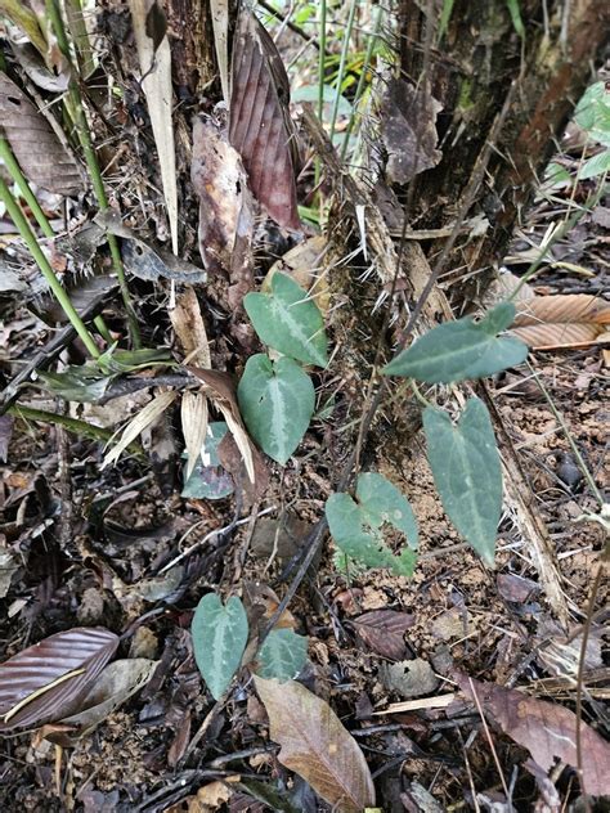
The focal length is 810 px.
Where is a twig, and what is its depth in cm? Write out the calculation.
Pixel: (489, 740)
Opposite edges: (469, 678), (508, 802)
Size in pixels = sqrt((508 - 469)**2 + (802 - 678)**2) = 130 px
True size ~ 10.5 cm
Depth = focal length * true size / size in pixels = 810 * 10.5 / 130 = 65.4 cm
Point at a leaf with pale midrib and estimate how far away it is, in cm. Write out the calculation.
Pixel: (276, 404)
Opposite edges: (265, 355), (283, 465)
Size in pixels = sqrt((283 - 265)**2 + (465 - 355)**2) = 111 px
True size ~ 9.1 cm
Depth = focal length * true size / size in pixels = 810 * 9.1 / 111 = 66.4 cm
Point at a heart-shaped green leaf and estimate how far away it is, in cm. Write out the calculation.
Pixel: (467, 472)
Opposite edges: (443, 412), (489, 564)
Size in pixels = sqrt((489 - 443)**2 + (564 - 412)**2) = 159 px
True size ~ 10.7 cm
Depth = focal length * true size / size in pixels = 810 * 10.7 / 159 = 54.5 cm
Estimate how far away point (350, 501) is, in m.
0.647
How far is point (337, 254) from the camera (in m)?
0.648
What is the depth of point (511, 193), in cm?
57.1
